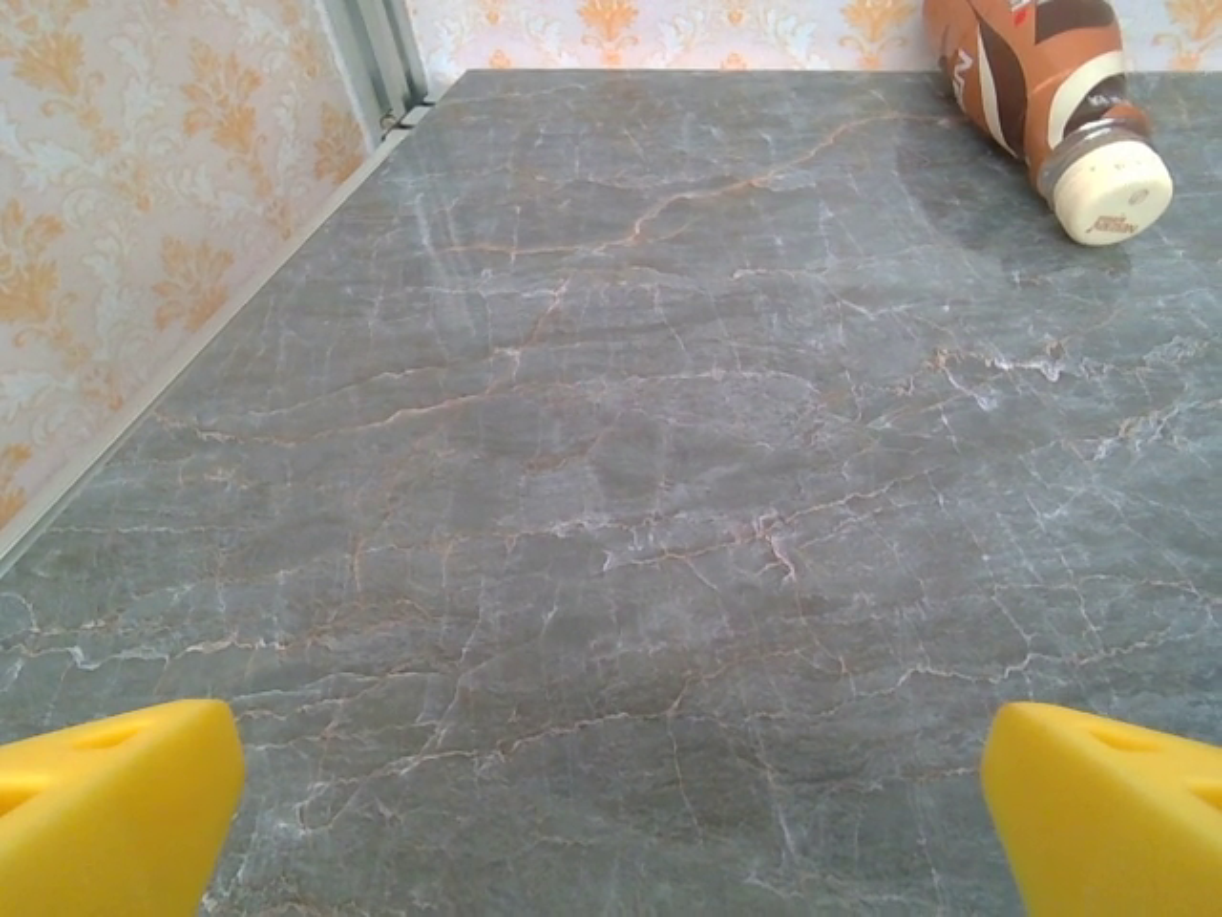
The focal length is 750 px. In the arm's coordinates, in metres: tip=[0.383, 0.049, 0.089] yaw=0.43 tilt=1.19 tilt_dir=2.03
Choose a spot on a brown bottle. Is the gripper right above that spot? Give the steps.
Brown bottle: at (1041, 86)
Spot straight below the gripper: (645, 892)
Offset right in the image ≈ 0.159 m
Offset up in the image ≈ 0.251 m
Image right, in the arm's axes = (cos(yaw), sin(yaw)) = (cos(0.43), sin(0.43)) = (0.909, 0.417)
Image up, in the arm's axes = (-sin(yaw), cos(yaw)) = (-0.417, 0.909)
Move = offset right × image right + offset up × image up = 0.159 × (0.909, 0.417) + 0.251 × (-0.417, 0.909) = (0.040, 0.294) m
Goal = tip + move = (0.383, 0.049) + (0.040, 0.294) = (0.423, 0.343) m
Length of the move = √(0.040² + 0.294²) = 0.297 m
Lined up (within 0.02 m)? 0.297 ≥ 0.02, so no
